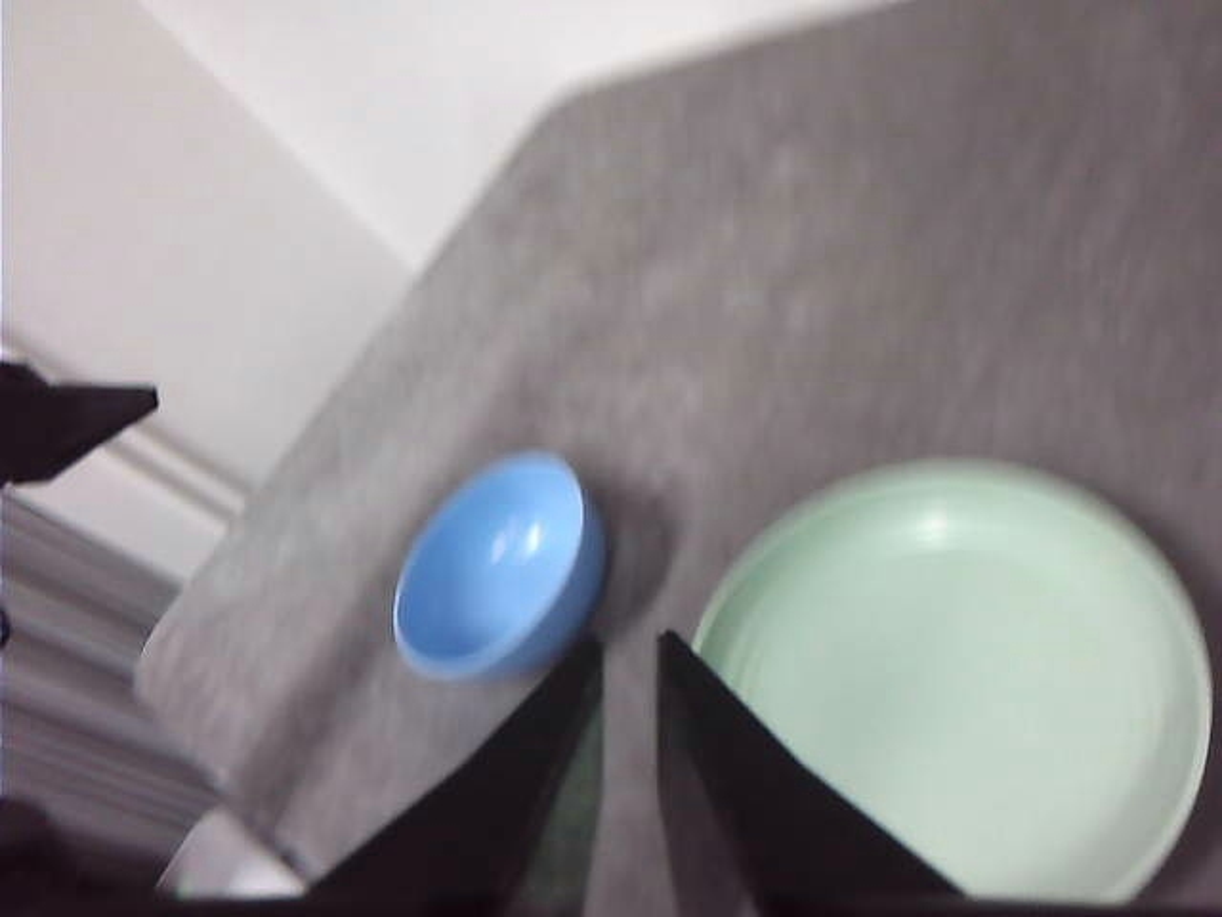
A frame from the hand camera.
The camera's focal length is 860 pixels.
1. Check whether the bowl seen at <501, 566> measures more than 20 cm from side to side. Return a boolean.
false
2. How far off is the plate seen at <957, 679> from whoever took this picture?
34.4 cm
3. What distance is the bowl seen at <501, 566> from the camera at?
53.7 cm
